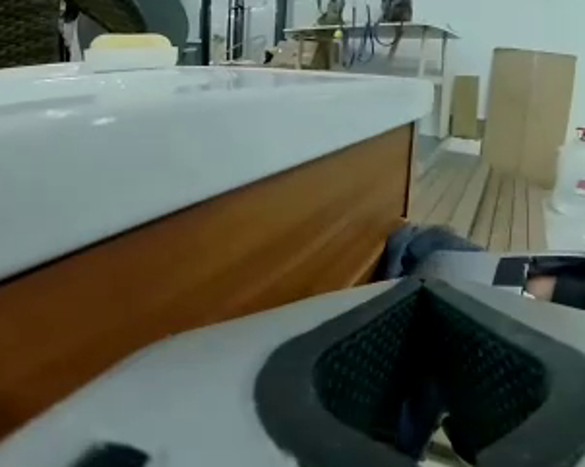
Question: Point (483, 138) — depth?
Answer: about 1.73 m

Question: Can you estimate how far point (483, 138) is from point (347, 26)?
Answer: about 1.28 m

Question: Could you check which is nearer to the camera, point (483, 181) or point (355, 241)?
Answer: point (355, 241)

Question: What depth would a depth sensor at the camera report for point (498, 92)?
Answer: about 1.50 m

